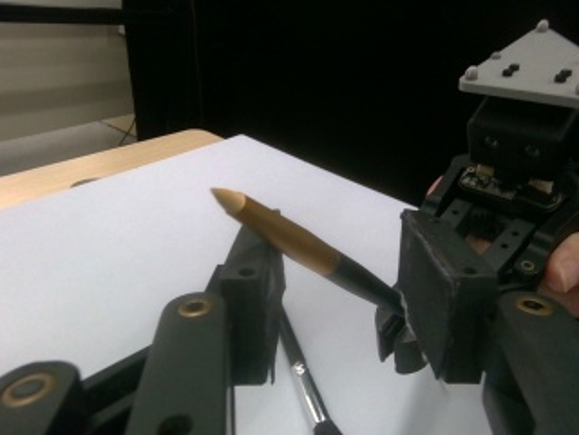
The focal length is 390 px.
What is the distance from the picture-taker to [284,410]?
25.2 cm

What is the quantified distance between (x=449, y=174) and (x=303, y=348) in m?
0.167

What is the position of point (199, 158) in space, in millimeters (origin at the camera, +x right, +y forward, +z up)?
(-124, 546, 81)

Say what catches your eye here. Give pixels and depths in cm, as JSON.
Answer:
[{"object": "brush", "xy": [301, 241], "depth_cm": 7.5}]

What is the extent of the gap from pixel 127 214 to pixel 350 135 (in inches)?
32.41

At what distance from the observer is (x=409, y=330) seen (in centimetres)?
14.6

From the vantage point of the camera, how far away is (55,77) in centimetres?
143.7

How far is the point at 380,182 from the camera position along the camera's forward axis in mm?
1119

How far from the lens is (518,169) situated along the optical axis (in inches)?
7.39

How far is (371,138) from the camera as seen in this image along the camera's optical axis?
1.083 metres

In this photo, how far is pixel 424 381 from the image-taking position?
0.937 ft

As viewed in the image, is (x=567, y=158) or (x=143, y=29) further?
(x=143, y=29)

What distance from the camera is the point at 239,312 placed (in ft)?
0.248

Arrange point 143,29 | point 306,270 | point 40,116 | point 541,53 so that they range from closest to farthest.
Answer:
point 541,53 < point 306,270 < point 143,29 < point 40,116

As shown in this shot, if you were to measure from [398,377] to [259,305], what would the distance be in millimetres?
250

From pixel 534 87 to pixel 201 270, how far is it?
0.925ft

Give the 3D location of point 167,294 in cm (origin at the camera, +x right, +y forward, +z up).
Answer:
(-9.9, 32.1, -6.3)

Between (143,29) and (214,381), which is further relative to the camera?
(143,29)
